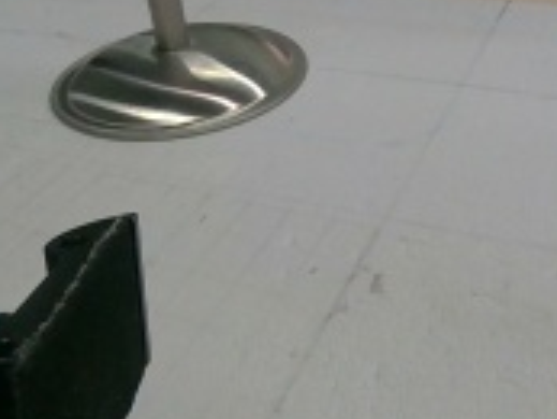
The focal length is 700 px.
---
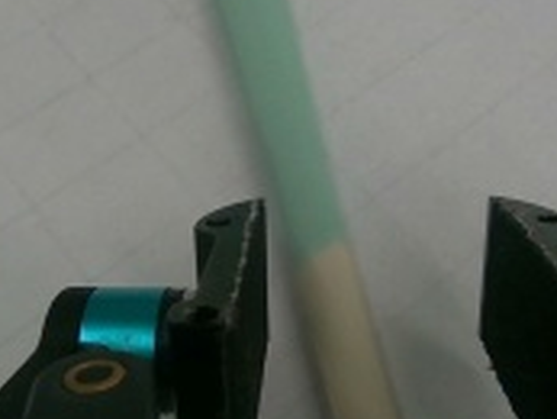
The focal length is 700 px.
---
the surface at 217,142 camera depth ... 13.6 cm
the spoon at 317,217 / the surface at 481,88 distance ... 4.4 cm
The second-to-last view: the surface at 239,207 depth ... 30.0 cm
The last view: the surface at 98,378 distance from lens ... 6.7 cm
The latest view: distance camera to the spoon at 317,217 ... 12.6 cm
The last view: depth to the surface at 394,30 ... 14.7 cm
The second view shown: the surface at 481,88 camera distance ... 13.8 cm
